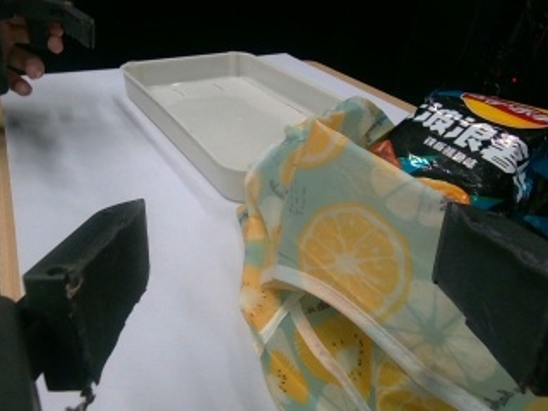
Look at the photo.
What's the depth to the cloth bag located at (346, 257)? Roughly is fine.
about 17 cm
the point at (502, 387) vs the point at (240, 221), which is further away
the point at (240, 221)
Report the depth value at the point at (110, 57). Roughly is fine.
about 111 cm
